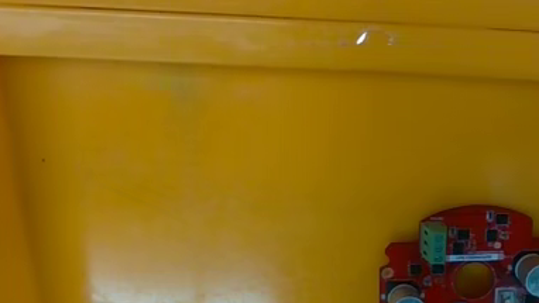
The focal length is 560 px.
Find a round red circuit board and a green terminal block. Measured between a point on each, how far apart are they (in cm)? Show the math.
Round red circuit board: at (466, 291), depth ≈ 27.1 cm
Green terminal block: at (433, 238), depth ≈ 25.3 cm
Offset in the image plane ≈ 3.4 cm
Depth offset = 27.1 - 25.3 = 1.8 cm
Distance = sqrt(offset in the image plane^2 + depth offset^2) = sqrt(3.4^2 + 1.8^2) = 3.8 cm
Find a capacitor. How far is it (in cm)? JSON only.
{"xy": [534, 272], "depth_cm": 25.0}
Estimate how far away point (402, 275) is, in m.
0.266
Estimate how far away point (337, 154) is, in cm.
25.0
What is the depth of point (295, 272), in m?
0.273
